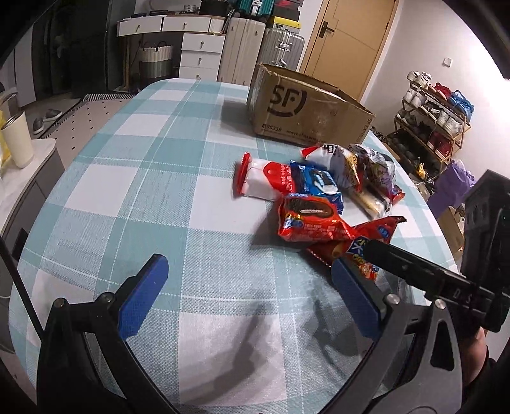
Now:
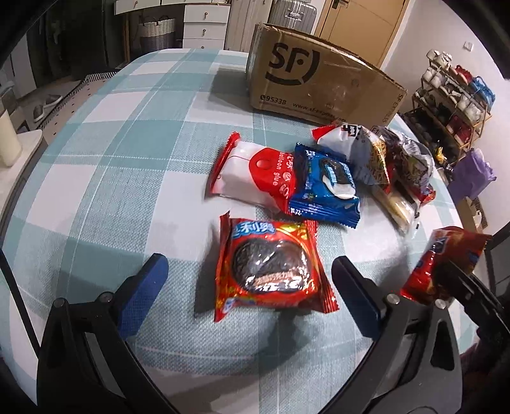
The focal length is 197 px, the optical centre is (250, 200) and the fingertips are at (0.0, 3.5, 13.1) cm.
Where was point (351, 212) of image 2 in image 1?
[336, 203]
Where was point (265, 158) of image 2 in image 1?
[272, 168]
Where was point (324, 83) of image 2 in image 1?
[310, 114]
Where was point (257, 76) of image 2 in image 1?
[260, 109]
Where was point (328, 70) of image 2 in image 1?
[313, 104]
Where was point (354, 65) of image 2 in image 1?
[332, 99]
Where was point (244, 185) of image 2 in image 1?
[263, 185]
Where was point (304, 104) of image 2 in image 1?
[295, 131]
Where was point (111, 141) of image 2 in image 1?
[147, 151]
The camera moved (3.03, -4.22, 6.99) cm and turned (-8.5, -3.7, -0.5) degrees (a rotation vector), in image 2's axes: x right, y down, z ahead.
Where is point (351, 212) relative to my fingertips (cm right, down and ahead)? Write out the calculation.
Same point in image 1: (336, 203)
Lens distortion: small
Corrected for the turn = (336, 203) rotated by (8.5, 3.7, 0.5) degrees = (353, 174)
Parallax in y = 174 − 212 = -38 px
Pixels from centre = 174 − 200 = -26 px
Depth = (focal length × move down − pixels from centre × move ahead) / parallax = (197 × (-4.22) − (-26) × 6.99) / (-38) = (-831.34 − (-181.74)) / (-38) = -649.6 / (-38) = 17.1 cm
Right of the camera ≈ 9.7 cm
Down from the camera ≈ 1.2 cm
From the fingertips = (right, down, depth) − fingertips = (9.7, 1.2, 17.1) − (0.0, 3.5, 13.1) = (9.7, -2.3, 4.0) cm
Between the fingers? no
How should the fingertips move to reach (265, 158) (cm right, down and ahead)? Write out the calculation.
Same point in image 1: (272, 168)
Lens distortion: small
Corrected for the turn = (272, 168) rotated by (8.5, 3.7, 0.5) degrees = (286, 137)
Parallax in x = 286 − 265 = 21 px
Pixels from centre = 286 − 250 = 36 px
Depth = (focal length × move right − pixels from centre × move ahead) / parallax = (197 × 3.03 − 36 × 6.99) / 21 = (596.91 − 251.64) / 21 = 345.27 / 21 = 16.4 cm
Right of the camera = (x − centre x) × depth / focal length = (265 − 250) × 16.4 / 197 = 1.2 cm
Down from the camera = (y − centre y) × depth / focal length = (158 − 200) × 16.4 / 197 = -3.5 cm
From the fingertips = (right, down, depth) − fingertips = (1.2, -3.5, 16.4) − (0.0, 3.5, 13.1) = (1.2, -7.0, 3.3) cm
Between the fingers? no
